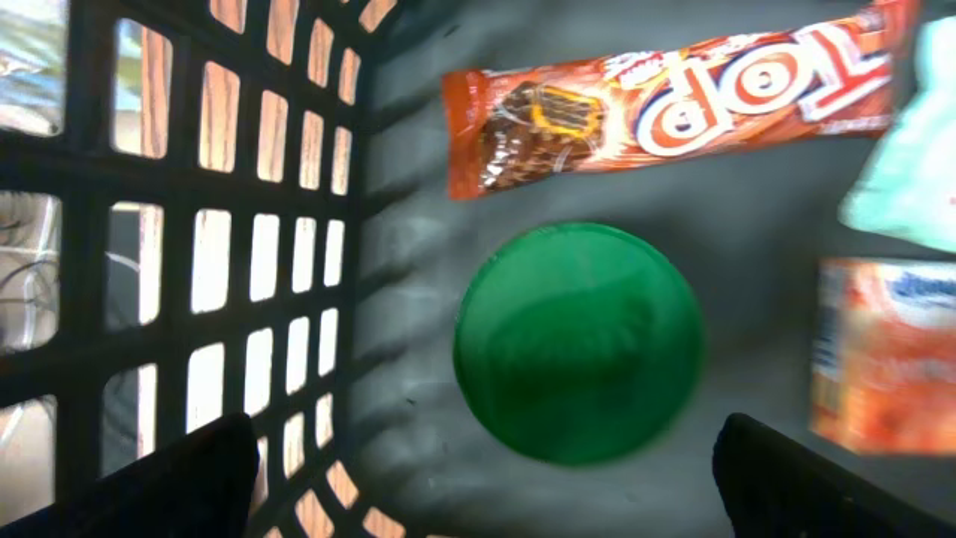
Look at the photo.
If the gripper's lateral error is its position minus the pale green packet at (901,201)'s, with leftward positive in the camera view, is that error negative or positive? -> positive
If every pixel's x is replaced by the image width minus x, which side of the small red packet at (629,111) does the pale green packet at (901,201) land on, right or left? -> left
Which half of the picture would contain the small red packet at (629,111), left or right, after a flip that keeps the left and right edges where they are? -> right
